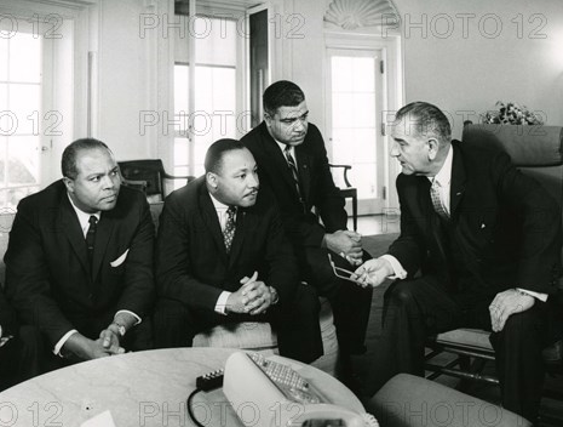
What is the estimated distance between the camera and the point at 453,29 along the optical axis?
25.5ft

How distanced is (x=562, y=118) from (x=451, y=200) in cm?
713

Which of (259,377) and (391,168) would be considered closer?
(259,377)

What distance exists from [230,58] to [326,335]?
173 inches

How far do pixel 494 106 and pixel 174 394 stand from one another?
24.5 ft

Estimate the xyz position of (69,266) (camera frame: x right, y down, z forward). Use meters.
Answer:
(-0.78, 0.19, 2.25)

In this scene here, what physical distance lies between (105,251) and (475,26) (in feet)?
22.7

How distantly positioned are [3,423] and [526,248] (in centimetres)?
172

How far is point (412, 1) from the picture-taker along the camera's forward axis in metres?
7.41

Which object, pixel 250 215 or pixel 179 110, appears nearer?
pixel 250 215

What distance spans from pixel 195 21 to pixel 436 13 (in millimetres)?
3314

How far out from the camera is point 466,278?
2377 mm

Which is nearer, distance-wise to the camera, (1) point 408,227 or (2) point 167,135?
(1) point 408,227

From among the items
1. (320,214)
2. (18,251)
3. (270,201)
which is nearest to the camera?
(18,251)

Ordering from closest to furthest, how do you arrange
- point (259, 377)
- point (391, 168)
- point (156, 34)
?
1. point (259, 377)
2. point (156, 34)
3. point (391, 168)

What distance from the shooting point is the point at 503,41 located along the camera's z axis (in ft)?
26.6

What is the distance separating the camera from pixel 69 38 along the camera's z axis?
5235mm

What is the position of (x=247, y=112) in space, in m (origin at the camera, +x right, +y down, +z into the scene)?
(-0.36, -1.08, 6.48)

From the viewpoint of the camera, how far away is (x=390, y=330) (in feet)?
7.58

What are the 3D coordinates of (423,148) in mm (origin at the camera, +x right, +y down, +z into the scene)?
(536, -246, 2335)

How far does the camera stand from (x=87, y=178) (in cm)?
222

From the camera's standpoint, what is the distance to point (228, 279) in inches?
97.6

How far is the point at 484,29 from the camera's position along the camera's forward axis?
799 centimetres
